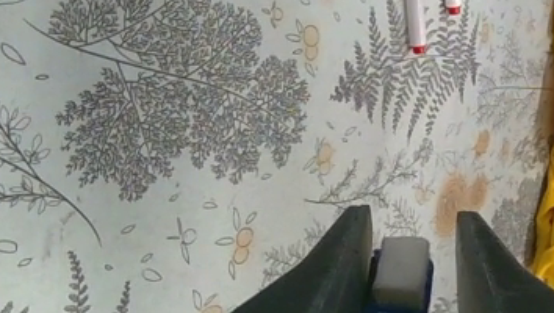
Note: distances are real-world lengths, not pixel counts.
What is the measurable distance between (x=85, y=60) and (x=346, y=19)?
139 mm

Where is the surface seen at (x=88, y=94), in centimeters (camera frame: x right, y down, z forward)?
(-6.0, -2.1, 24.0)

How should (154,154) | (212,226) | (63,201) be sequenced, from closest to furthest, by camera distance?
(63,201) < (154,154) < (212,226)

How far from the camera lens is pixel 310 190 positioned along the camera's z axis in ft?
1.105

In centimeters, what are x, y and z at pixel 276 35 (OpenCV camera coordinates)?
(0.1, -5.3, 29.7)

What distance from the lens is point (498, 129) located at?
49.0 centimetres

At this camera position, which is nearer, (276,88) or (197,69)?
(197,69)

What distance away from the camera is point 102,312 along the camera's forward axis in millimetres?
262

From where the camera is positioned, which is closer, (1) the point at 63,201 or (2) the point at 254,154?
(1) the point at 63,201

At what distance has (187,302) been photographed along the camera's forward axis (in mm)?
292

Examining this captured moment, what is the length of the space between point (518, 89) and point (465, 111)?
8.9 centimetres

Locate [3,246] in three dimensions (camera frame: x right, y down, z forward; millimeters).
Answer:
(-82, 27, 231)

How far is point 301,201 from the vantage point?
0.333m

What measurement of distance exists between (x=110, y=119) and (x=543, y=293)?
18.6cm

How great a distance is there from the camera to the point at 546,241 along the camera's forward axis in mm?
580

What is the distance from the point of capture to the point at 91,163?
247 mm

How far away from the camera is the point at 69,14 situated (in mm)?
230

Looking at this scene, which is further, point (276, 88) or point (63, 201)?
point (276, 88)

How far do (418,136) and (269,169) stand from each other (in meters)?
0.129

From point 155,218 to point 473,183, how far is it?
274mm

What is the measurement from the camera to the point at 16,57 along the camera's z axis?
0.725ft

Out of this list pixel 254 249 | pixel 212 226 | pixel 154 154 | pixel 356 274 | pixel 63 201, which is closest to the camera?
pixel 356 274
